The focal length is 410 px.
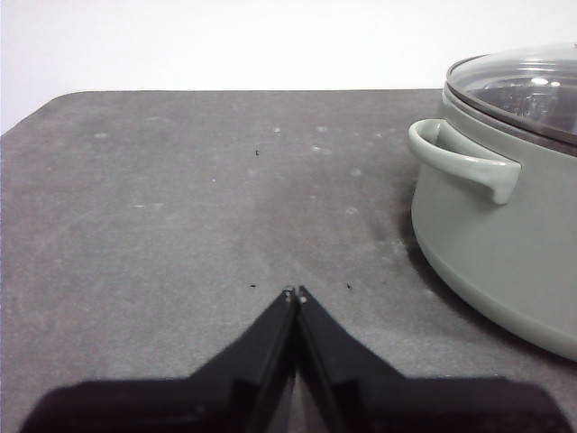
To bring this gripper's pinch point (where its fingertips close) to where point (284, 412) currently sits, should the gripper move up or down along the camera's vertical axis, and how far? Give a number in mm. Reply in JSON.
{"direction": "down", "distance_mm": 24}

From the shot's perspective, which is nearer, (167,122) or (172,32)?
(167,122)

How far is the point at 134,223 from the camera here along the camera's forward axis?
1.221 ft

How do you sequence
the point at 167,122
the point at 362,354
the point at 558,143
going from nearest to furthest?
the point at 362,354, the point at 558,143, the point at 167,122

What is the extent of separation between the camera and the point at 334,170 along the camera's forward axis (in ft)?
1.539

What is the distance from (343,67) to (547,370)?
62.5cm

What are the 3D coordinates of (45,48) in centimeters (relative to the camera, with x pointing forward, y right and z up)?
(67.1, -40.8, 27.6)

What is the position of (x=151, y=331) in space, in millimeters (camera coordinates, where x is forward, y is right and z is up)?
(267, -93, -74)

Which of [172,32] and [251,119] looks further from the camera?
[172,32]

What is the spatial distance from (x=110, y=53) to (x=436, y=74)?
0.578m

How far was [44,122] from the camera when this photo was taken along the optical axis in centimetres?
58.7

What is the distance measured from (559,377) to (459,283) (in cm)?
7.5

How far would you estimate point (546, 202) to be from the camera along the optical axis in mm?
208

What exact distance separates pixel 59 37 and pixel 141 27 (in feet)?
0.434

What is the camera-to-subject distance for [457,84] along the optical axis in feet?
0.947

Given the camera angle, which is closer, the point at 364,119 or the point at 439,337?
the point at 439,337

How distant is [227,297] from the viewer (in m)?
0.294

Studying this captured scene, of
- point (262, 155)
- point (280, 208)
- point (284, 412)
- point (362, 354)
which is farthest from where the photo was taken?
point (262, 155)

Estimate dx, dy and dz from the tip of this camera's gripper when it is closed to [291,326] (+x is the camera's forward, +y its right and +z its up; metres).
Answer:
(-0.023, -0.001, -0.002)

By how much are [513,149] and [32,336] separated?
307mm

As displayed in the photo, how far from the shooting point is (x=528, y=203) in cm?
21.5

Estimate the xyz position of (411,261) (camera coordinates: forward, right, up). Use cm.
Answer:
(33.3, 9.4, -3.6)

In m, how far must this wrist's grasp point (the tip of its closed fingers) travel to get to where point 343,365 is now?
0.051

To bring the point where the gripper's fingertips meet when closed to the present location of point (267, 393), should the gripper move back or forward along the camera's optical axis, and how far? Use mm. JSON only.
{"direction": "back", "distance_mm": 51}

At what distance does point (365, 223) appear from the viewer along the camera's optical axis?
1.242 ft

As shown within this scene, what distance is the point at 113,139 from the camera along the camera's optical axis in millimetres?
533
